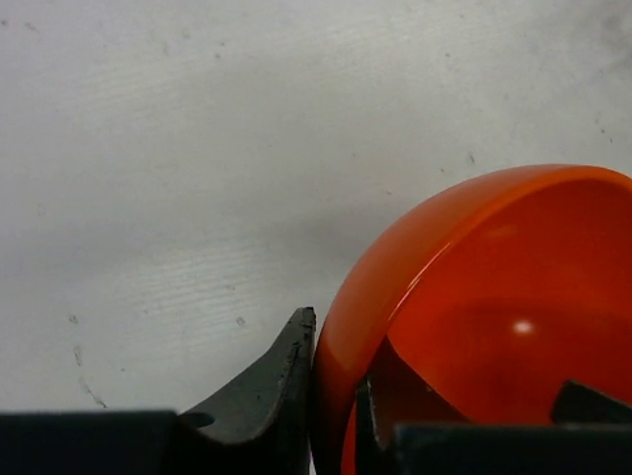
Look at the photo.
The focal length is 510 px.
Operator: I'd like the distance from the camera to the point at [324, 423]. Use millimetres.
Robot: 103 millimetres
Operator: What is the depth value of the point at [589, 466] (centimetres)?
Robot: 3.0 centimetres
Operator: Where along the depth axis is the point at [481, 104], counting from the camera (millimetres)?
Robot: 276 millimetres
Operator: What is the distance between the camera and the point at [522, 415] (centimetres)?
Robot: 15.9 centimetres
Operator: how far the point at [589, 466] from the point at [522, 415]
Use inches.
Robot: 5.7 inches
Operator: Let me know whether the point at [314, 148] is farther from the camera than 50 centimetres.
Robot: no
